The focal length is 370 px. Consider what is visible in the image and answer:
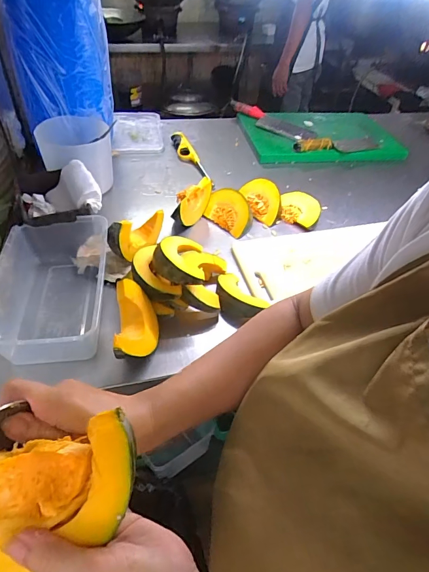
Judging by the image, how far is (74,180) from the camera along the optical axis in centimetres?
73.2

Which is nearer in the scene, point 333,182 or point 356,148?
point 333,182

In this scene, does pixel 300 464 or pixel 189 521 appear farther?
pixel 189 521

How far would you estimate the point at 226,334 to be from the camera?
1.971 feet

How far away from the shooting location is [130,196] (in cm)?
91.4

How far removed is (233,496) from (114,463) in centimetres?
9.8

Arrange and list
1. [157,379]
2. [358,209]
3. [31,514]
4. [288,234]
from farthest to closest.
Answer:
[358,209] → [288,234] → [157,379] → [31,514]

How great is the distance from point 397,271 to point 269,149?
2.971ft

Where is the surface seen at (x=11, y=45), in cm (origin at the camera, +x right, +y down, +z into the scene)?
(-41.6, -49.3, 75.8)

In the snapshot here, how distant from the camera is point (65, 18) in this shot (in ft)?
2.443

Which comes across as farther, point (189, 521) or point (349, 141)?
point (349, 141)

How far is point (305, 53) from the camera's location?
2189 millimetres

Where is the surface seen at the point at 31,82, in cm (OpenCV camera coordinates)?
(-39.4, -43.9, 79.8)

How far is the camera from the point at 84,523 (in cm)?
23.2

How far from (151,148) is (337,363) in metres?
0.986

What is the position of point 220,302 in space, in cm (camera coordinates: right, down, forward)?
(0.9, 2.8, 62.1)

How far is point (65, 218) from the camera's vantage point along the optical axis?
2.163ft

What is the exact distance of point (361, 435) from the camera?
205 mm

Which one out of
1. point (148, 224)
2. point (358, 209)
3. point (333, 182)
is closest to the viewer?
point (148, 224)

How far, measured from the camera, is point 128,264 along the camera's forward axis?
0.691m

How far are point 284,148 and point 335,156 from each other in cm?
15.4

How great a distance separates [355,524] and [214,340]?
1.301 ft

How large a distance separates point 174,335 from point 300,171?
0.667 metres
